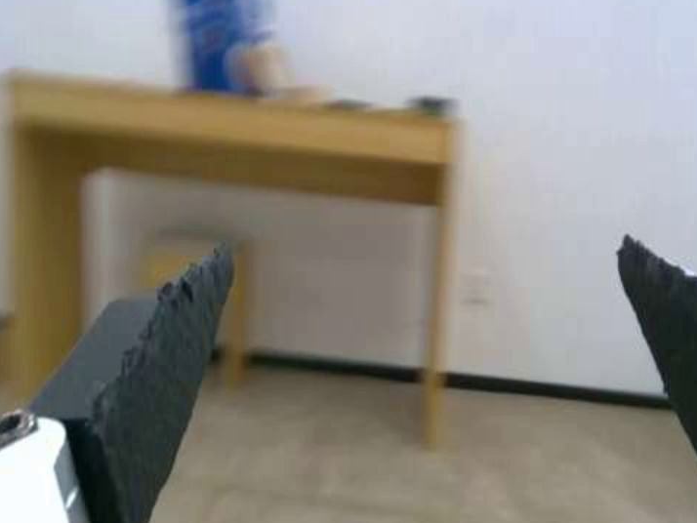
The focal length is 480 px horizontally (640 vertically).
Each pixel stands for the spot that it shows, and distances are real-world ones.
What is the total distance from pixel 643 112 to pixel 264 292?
1.646m

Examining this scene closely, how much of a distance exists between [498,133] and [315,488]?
123.1 cm

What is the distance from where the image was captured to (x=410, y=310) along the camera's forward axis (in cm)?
200.1

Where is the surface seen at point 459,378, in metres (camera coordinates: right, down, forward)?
(0.468, 0.368, 1.969)

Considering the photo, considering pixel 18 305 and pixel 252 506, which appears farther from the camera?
pixel 18 305

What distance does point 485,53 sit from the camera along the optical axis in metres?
1.847

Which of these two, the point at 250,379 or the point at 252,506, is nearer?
the point at 252,506

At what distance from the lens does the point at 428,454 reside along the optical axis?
1517 millimetres

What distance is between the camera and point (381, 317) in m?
2.017

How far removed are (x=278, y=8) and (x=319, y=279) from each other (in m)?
0.837

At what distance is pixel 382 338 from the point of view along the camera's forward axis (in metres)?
2.019

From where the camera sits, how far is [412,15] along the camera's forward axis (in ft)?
6.117

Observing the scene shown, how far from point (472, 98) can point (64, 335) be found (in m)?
1.715

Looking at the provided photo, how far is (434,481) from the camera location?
1375 millimetres

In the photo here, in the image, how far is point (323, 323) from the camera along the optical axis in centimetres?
204.6

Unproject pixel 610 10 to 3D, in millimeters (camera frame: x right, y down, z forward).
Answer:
(1025, -740, 1774)

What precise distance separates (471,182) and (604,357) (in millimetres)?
782

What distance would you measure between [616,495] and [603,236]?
2.730 ft

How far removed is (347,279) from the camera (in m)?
2.025

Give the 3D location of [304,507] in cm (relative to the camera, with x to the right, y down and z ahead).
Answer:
(-11.5, 48.7, 126.4)
